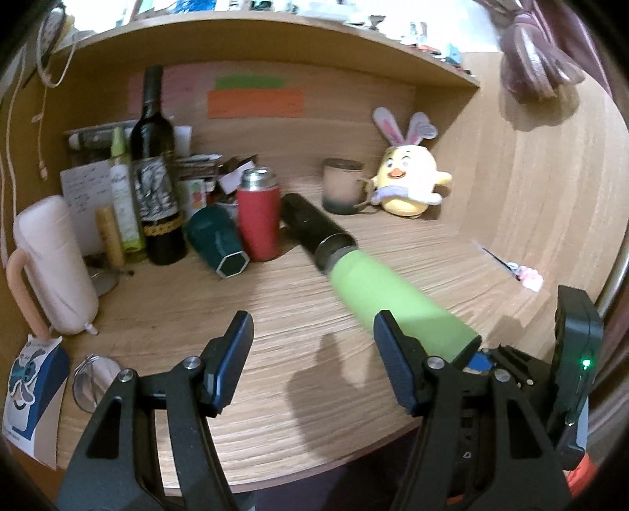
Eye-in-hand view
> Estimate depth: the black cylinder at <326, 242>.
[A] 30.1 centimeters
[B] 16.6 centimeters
A
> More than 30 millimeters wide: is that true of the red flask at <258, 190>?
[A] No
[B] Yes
B
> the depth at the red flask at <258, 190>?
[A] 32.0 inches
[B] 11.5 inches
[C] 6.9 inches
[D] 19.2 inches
B
